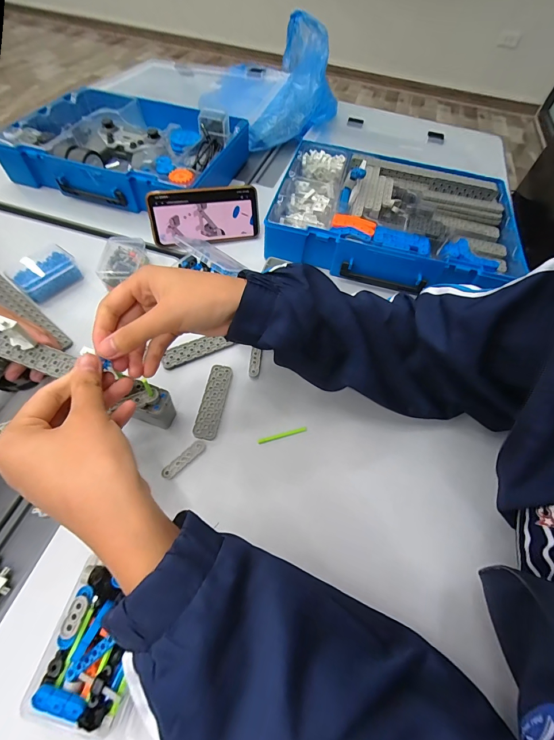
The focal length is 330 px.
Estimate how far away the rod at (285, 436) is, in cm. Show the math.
Edges: (258, 443), (306, 428)
Actual size ≈ 5.6 cm
Size in the image = √((306 − 258)² + (443 − 428)²) = 50 px
Depth = focal length × actual size / size in the image = 330 × 5.6 / 50 = 37.0 cm
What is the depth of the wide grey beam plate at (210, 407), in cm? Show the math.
Edges: (223, 365), (202, 440)
Actual size ≈ 8.7 cm
Size in the image = √((223 − 202)² + (440 − 365)²) = 78 px
Depth = focal length × actual size / size in the image = 330 × 8.7 / 78 = 36.8 cm
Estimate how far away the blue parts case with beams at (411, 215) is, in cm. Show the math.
Edges: (268, 208), (526, 263)
Actual size ≈ 42.8 cm
Size in the image = √((526 − 268)² + (263 − 208)²) = 264 px
Depth = focal length × actual size / size in the image = 330 × 42.8 / 264 = 53.5 cm
